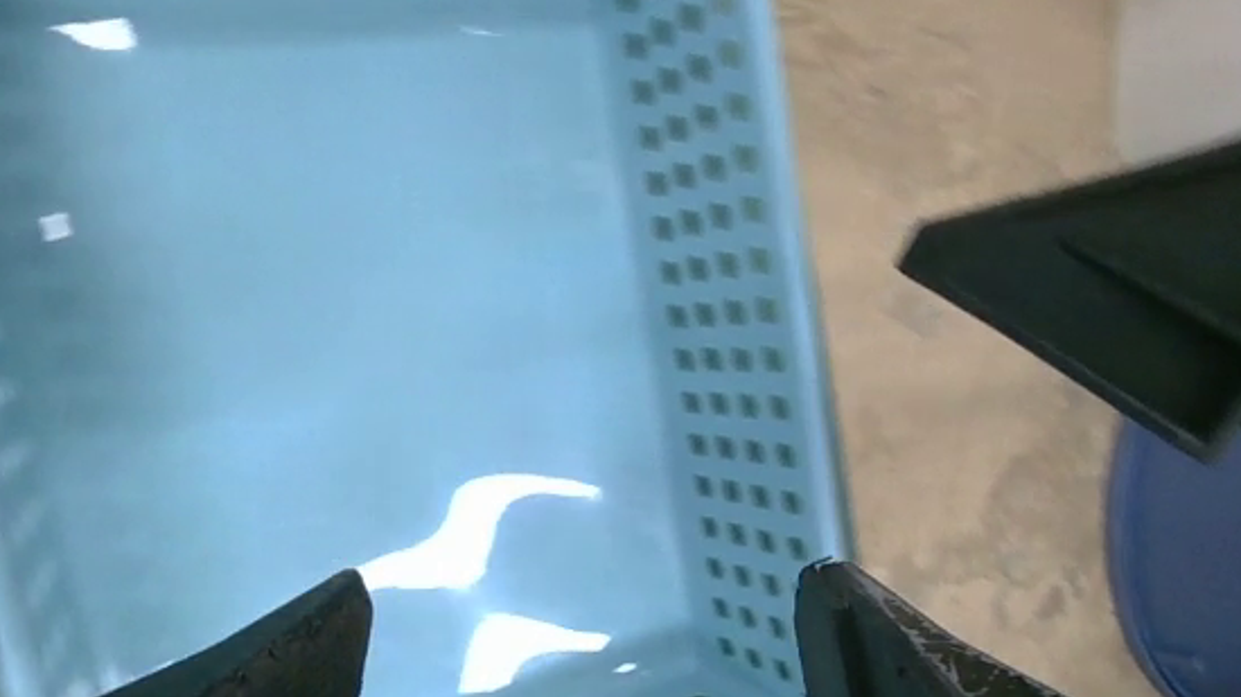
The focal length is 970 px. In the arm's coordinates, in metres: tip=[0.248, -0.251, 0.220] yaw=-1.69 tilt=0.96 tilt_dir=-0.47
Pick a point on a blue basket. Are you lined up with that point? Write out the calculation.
Blue basket: pixel (314, 140)
Where the gripper would land if it went straight down: (373, 521)
Error right in the picture: about -0.022 m
Error up in the picture: about 0.117 m
Picture right, in the arm's axes = (cos(yaw), sin(yaw)) = (cos(-1.69), sin(-1.69)) = (-0.119, -0.993)
Picture up, in the arm's axes = (-sin(yaw), cos(yaw)) = (0.993, -0.119)
Move = error right * picture right + error up * picture up = -0.022 * (-0.119, -0.993) + 0.117 * (0.993, -0.119) = (0.119, 0.008) m
New position = tip + move = (0.248, -0.251) + (0.119, 0.008) = (0.367, -0.243) m
Distance to move = sqrt(0.119^2 + 0.008^2) = 0.119 m
Lined up (within 0.02 m)? 0.119 >= 0.02, so no
